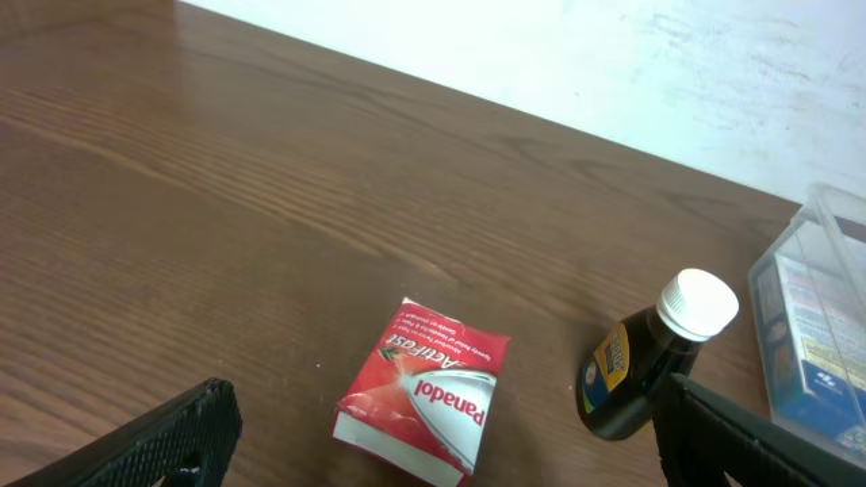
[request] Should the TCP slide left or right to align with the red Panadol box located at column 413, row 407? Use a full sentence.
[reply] Horizontally, the red Panadol box located at column 413, row 407 is offset from the gripper to the left.
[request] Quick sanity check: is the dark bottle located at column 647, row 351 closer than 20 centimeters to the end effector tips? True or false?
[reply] True.
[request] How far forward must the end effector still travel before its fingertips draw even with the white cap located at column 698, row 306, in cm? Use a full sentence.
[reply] Only counting the approach direction, the white cap located at column 698, row 306 is forward of the fingertip plane by 9.9 centimeters.
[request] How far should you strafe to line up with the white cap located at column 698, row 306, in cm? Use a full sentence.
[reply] The side offset from the fingertips to the white cap located at column 698, row 306 works out to 12.2 centimeters right.
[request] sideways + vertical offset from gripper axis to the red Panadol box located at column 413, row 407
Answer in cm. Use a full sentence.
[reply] The alignment correction needed for the red Panadol box located at column 413, row 407 in the tool frame is 1.1 centimeters left and 9.6 centimeters down.
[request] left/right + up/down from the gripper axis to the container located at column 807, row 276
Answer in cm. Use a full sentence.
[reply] In gripper coordinates, pointing the fingers straight at the container located at column 807, row 276 calls for a shift of 28.0 centimeters right and 9.4 centimeters down.
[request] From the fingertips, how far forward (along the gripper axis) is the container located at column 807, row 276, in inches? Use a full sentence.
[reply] The fingertips would draw even with the container located at column 807, row 276 after a forward move of 8.4 inches.
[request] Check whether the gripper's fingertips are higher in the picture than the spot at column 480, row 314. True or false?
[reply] False.
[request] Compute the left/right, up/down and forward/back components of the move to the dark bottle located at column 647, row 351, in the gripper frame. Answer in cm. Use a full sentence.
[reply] The TCP reaches the dark bottle located at column 647, row 351 after a tool-frame translation of 10.8 centimeters right, 7.5 centimeters down and 10.6 centimeters forward.
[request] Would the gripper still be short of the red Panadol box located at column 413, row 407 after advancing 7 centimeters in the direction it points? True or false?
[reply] True.
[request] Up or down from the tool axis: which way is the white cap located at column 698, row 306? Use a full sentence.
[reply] In the gripper frame, pointing straight at the white cap located at column 698, row 306 requires the gripper to move down.
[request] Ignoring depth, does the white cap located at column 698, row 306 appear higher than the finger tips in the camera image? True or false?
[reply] True.
